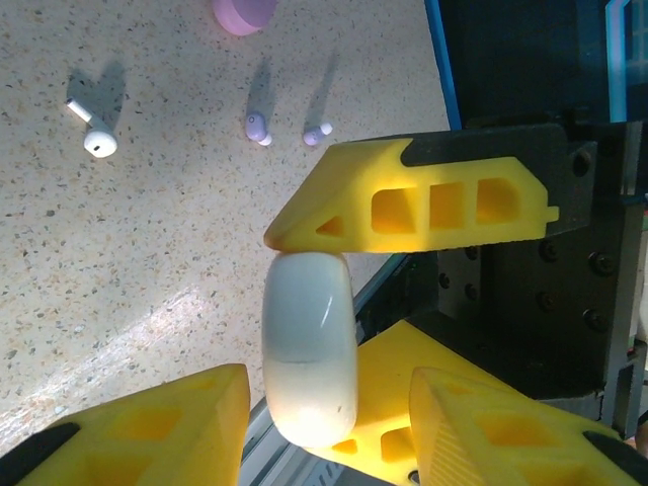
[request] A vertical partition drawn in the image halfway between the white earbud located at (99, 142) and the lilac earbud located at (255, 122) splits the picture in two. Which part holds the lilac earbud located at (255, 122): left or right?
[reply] right
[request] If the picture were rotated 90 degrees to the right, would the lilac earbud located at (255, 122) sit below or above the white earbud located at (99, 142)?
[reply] below
